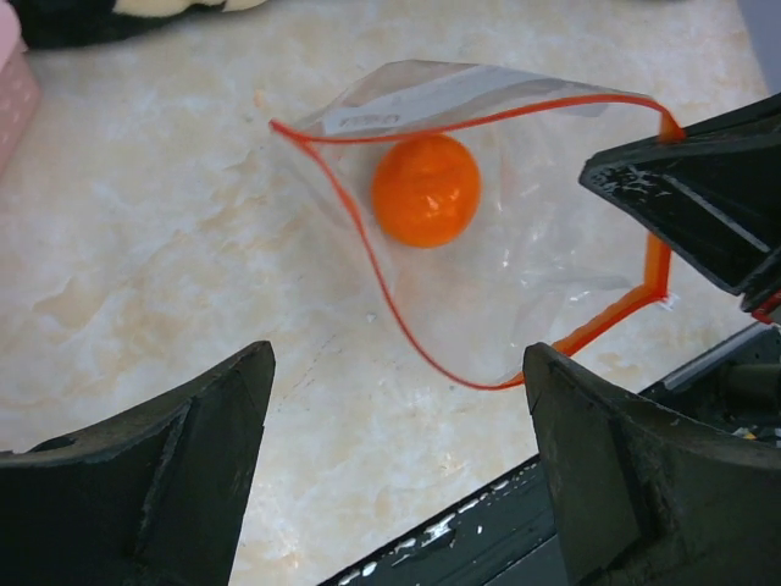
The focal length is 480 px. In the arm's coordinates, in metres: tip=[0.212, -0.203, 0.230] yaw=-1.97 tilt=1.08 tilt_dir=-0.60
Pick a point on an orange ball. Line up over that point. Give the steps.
Orange ball: pixel (427, 177)
Spot straight below the gripper: (300, 367)
Error right in the picture ≈ 0.070 m
Error up in the picture ≈ 0.125 m
Picture right, in the arm's axes = (cos(yaw), sin(yaw)) = (cos(-1.97), sin(-1.97)) = (-0.389, -0.921)
Picture up, in the arm's axes = (-sin(yaw), cos(yaw)) = (0.921, -0.389)
Move = error right · picture right + error up · picture up = 0.070 · (-0.389, -0.921) + 0.125 · (0.921, -0.389) = (0.088, -0.113) m
New position = tip + move = (0.212, -0.203) + (0.088, -0.113) = (0.300, -0.316) m
Length of the move = √(0.088² + (-0.113)²) = 0.143 m
Lined up to begin with (within 0.02 m)? 0.143 ≥ 0.02, so no
